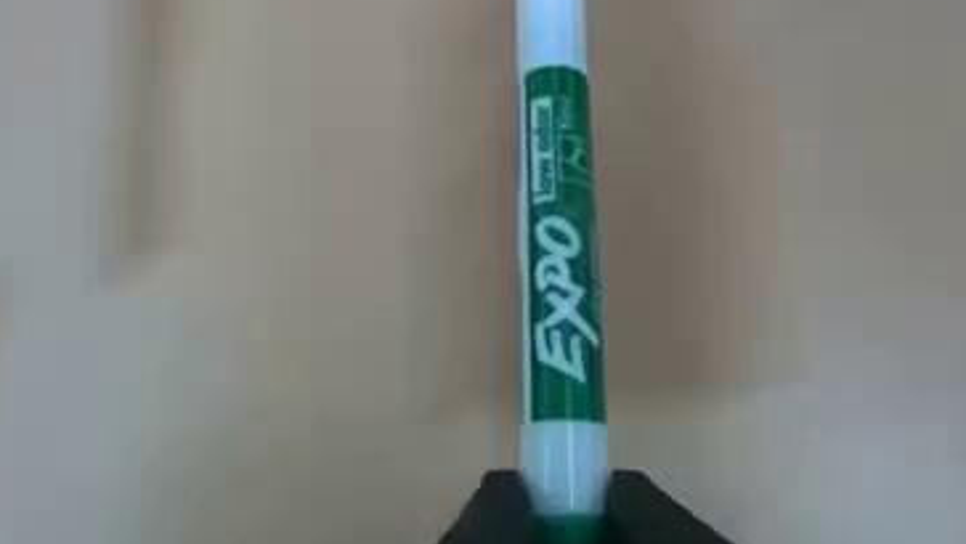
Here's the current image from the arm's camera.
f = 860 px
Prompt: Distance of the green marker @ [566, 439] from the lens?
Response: roughly 3.7 inches

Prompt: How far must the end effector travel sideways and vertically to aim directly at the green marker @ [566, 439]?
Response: left: 0.1 inches and up: 0.5 inches

